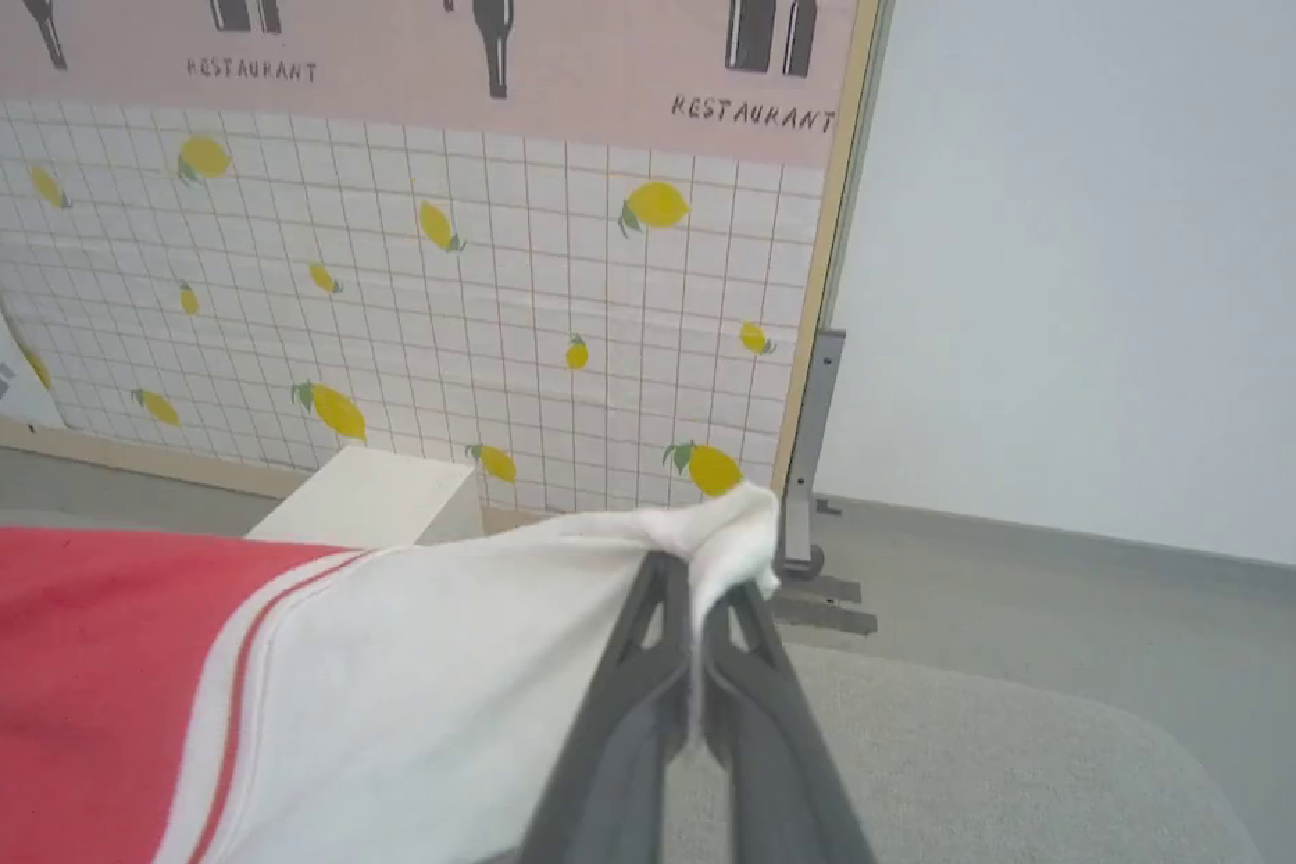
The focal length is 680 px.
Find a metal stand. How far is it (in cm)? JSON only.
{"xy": [803, 557], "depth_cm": 95.8}
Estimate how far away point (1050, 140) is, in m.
0.76
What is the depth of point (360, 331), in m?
0.89
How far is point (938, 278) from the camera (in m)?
0.87
